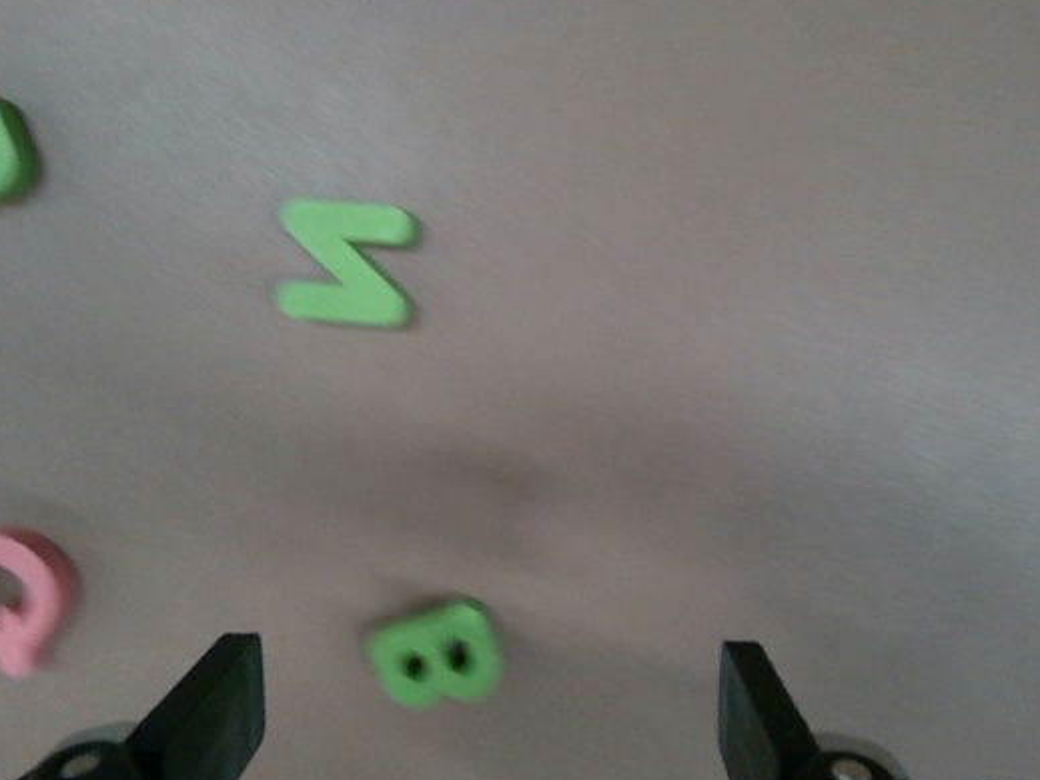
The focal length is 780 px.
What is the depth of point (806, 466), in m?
0.209
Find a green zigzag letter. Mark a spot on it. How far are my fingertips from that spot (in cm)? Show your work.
Where the fingertips would meet: at (492, 677), depth ≈ 16.4 cm
Green zigzag letter: at (363, 295), depth ≈ 19.5 cm
Forward = object depth − fingertip depth = 19.5 − 16.4 = 3.1 cm
Right of the fingertips ≈ -3.4 cm
Down from the fingertips ≈ -8.4 cm
Total distance = √(forward² + right² + down²) = √(3.1² + (-3.4)² + (-8.4)²) = 9.6 cm
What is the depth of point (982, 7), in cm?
19.6
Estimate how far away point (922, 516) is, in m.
0.211
